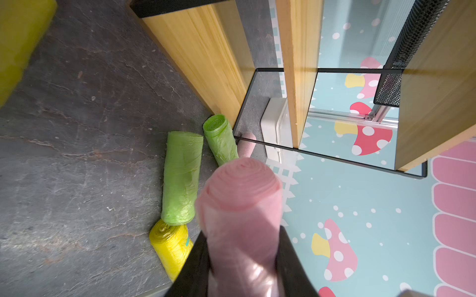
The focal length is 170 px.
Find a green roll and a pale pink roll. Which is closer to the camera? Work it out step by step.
Green roll: pixel (184, 142), depth ≈ 24.1 cm
Pale pink roll: pixel (238, 201), depth ≈ 7.0 cm
Depths: 7.0 < 24.1
Closer: pale pink roll
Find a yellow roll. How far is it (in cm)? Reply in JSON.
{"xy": [171, 241], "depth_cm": 25.0}
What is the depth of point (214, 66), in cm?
31.2
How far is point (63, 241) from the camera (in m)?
0.17
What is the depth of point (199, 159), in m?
0.27
